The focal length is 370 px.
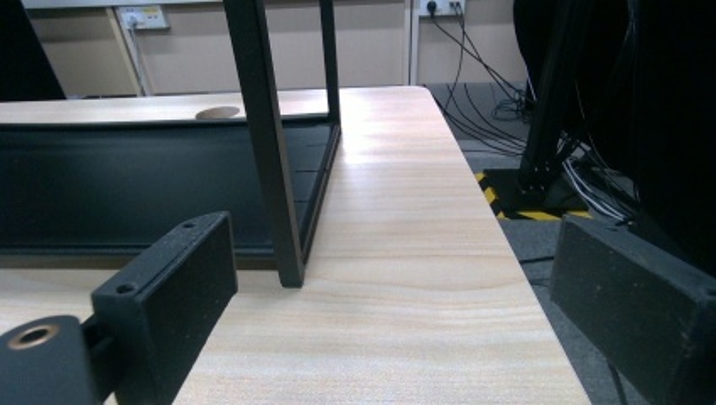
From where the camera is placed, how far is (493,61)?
1.470 m

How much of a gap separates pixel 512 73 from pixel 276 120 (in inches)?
63.75

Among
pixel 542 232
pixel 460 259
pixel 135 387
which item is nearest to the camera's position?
pixel 135 387

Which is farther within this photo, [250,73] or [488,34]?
[488,34]

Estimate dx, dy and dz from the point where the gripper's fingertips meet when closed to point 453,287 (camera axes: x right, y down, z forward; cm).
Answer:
(2.6, 2.2, 2.2)

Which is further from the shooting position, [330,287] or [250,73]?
[330,287]

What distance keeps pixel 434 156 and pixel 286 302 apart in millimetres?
143

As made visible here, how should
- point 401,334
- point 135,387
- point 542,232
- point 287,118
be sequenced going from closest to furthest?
point 135,387 → point 401,334 → point 287,118 → point 542,232

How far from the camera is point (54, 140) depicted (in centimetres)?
26.1

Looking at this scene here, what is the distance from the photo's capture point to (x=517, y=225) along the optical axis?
1.167m

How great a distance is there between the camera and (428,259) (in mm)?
149

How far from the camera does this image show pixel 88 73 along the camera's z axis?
1532 millimetres

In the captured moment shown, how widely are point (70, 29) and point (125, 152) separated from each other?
167.9 cm

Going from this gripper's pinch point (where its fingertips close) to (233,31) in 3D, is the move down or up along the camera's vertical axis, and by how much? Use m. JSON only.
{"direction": "up", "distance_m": 0.050}

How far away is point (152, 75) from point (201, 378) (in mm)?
1780

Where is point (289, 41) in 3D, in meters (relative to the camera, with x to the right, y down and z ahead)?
(-0.267, -0.650, 1.453)

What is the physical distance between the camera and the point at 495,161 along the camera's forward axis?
148.6 centimetres

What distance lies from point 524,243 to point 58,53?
1.905 meters

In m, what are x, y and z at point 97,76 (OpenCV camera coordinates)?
(-1.098, -0.542, 1.539)

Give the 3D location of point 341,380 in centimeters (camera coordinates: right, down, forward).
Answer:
(-0.4, 5.0, 10.4)

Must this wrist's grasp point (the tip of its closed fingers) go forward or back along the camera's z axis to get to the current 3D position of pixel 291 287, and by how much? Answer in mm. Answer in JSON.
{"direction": "forward", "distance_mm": 23}

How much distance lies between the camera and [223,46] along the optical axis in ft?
4.863

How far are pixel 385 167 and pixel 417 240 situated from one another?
7.3 centimetres

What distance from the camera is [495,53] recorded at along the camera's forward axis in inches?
57.10

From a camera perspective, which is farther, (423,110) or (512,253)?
(423,110)

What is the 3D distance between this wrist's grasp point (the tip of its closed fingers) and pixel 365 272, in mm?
36

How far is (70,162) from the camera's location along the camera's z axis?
226mm
